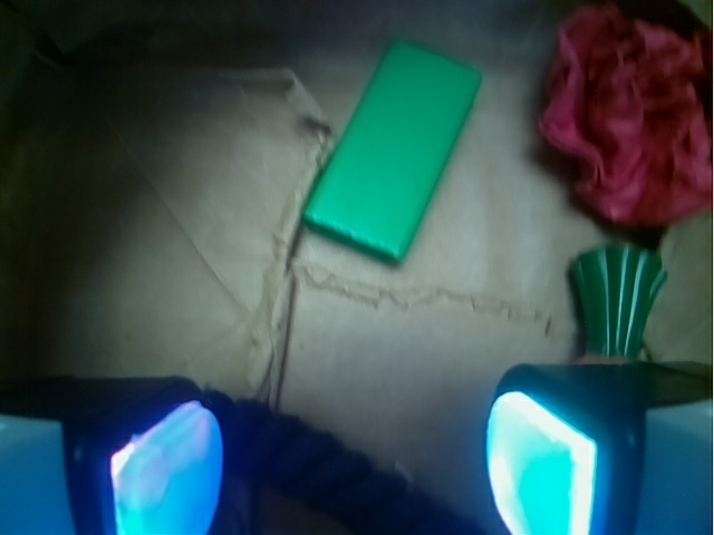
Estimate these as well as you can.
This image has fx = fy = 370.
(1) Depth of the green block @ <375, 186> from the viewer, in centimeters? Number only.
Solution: 9.7
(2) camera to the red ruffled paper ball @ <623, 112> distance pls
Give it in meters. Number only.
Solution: 0.086
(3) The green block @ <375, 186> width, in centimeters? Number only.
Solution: 2.8
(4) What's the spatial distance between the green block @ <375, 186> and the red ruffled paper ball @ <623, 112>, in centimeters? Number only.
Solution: 6.5
